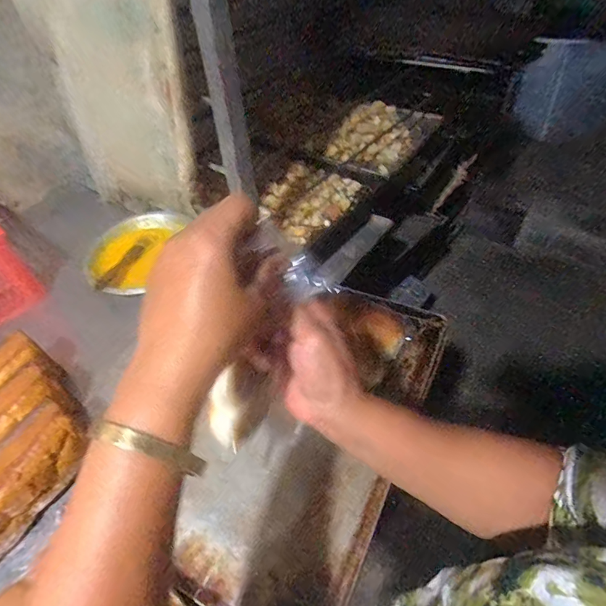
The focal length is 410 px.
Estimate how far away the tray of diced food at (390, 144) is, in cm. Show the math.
Opposite edges: (323, 156), (441, 117)
Real size ~ 31.1 cm
Size in pixels = sqrt((441 - 323)**2 + (156 - 117)**2) = 124 px
Depth = focal length * real size / size in pixels = 410 * 31.1 / 124 = 102.8 cm
